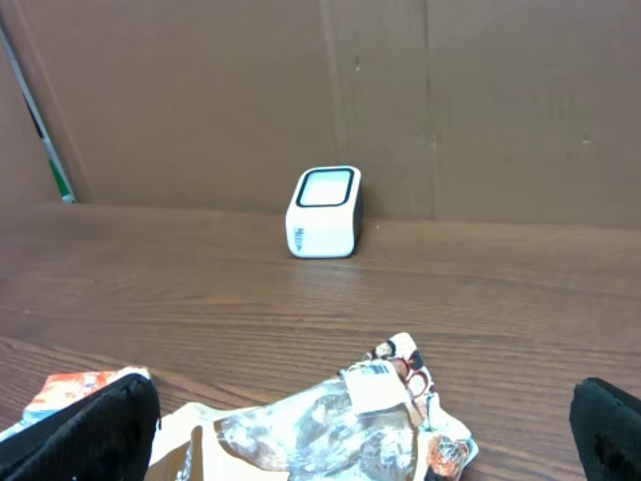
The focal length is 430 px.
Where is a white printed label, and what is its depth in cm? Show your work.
Location: (375, 386)
Edges: (349, 395), (400, 378)
Span in pixels = sqrt((400 - 349)^2 + (395 - 378)^2) = 54 px
True span ≈ 3.8 cm
Distance = focal length * true span / span in pixels = 430 * 3.8 / 54 = 30.3 cm
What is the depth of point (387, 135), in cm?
62.4
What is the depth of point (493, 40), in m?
0.521
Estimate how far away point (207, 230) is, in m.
0.703
